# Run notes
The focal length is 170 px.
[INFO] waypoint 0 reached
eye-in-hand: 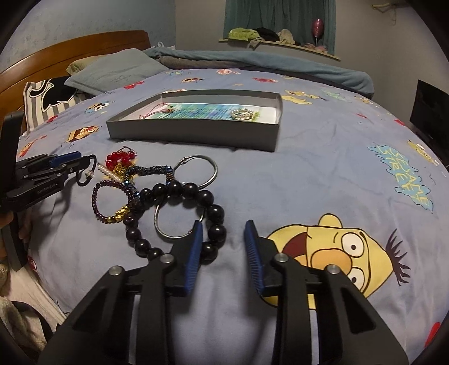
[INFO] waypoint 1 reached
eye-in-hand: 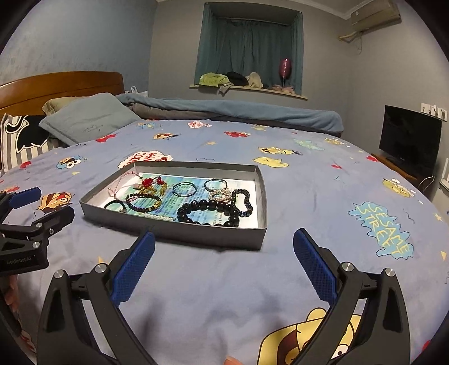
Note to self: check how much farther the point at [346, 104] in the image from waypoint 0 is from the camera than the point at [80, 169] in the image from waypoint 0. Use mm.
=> about 278 mm
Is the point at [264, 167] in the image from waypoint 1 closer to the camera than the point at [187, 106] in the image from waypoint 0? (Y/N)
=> N
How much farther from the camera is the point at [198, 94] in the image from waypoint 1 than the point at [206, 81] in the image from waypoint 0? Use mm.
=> 1501 mm
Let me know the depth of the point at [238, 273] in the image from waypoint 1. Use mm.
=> about 161 mm
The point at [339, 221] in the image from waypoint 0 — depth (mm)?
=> about 119 mm
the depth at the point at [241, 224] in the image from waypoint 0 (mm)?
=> about 126 mm
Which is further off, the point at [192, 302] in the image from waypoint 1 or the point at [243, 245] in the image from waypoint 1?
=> the point at [243, 245] in the image from waypoint 1
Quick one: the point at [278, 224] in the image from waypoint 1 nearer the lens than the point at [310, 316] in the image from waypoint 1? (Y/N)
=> N
